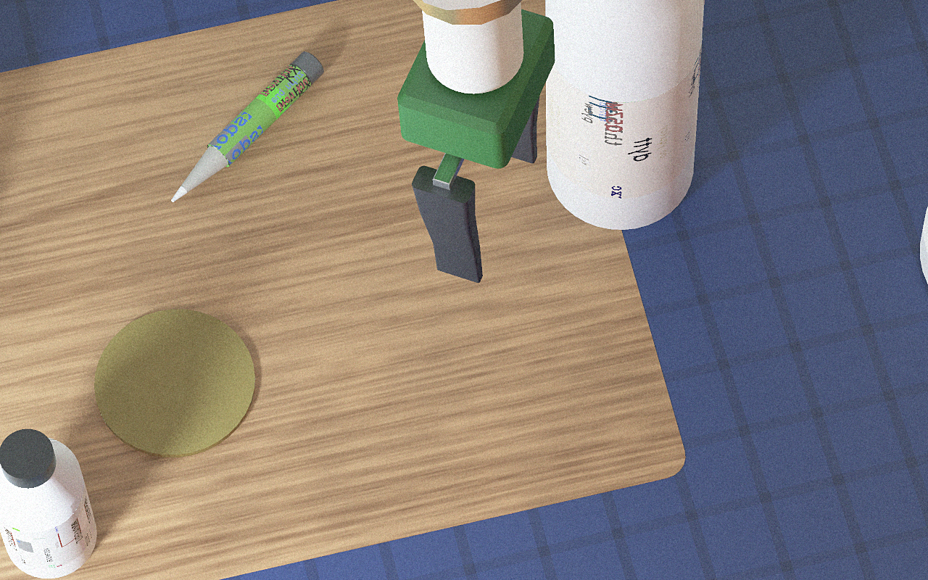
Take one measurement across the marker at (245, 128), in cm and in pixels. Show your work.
Physical span: about 12.5 cm
Opposite edges: (172, 201), (316, 58)
Span in the image = sqrt((316 - 172)^2 + (201 - 58)^2) = 203 px
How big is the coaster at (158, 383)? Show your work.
Physical span: about 9.3 cm
Opposite edges: (94, 383), (254, 383)
Span in the image = 254 - 94 = 160 px
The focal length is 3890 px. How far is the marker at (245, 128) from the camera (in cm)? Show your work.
Distance from the camera = focal length * physical span / span in the image = 3890 * 12.5 / 203 = 239.5 cm
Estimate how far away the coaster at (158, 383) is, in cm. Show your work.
Distance from the camera = focal length * physical span / span in the image = 3890 * 9.3 / 160 = 226.1 cm
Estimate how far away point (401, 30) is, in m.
2.371
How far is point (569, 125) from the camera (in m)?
2.217
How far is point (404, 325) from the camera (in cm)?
228.2
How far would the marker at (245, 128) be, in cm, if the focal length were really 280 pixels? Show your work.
Distance from the camera = focal length * physical span / span in the image = 280 * 12.5 / 203 = 17.2 cm
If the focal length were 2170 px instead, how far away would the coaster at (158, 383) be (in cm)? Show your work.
Distance from the camera = focal length * physical span / span in the image = 2170 * 9.3 / 160 = 126.1 cm
